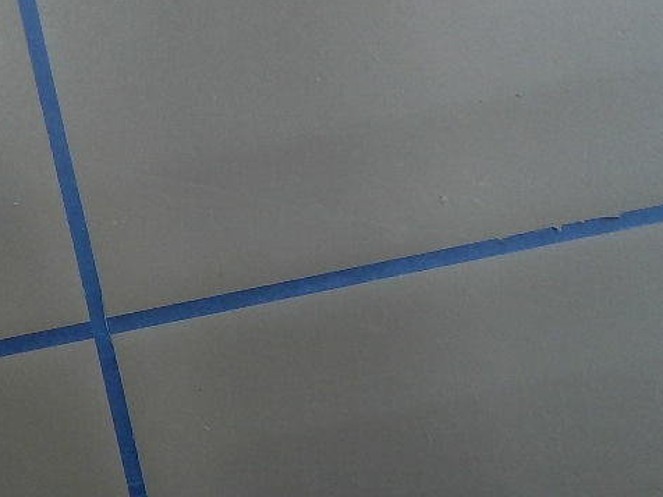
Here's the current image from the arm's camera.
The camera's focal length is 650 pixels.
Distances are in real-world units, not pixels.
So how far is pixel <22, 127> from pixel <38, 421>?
~0.17 m
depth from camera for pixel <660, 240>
~0.38 m
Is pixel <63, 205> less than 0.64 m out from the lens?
Yep
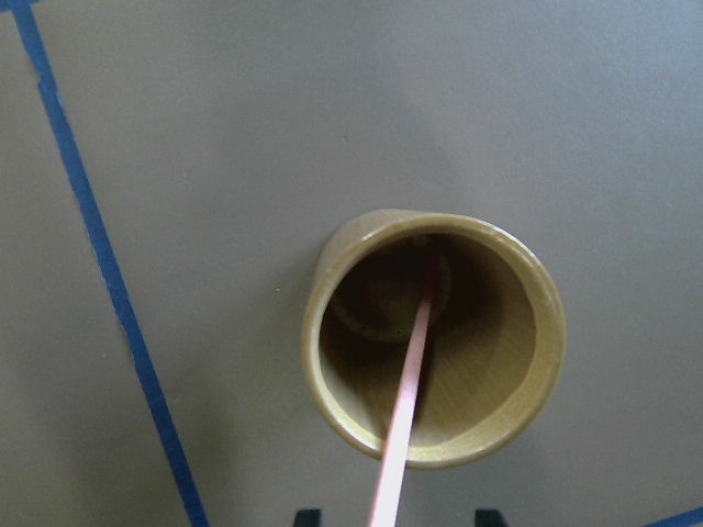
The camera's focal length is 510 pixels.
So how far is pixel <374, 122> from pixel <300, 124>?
~0.04 m
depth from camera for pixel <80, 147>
~0.27 m
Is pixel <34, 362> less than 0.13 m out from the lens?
Nope
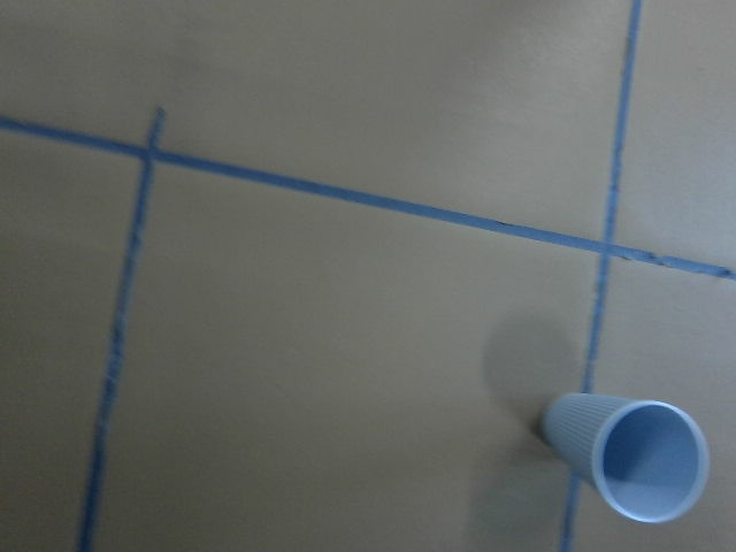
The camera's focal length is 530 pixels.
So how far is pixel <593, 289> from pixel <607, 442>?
~0.13 m
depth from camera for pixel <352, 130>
~0.46 m
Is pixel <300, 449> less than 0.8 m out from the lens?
Yep
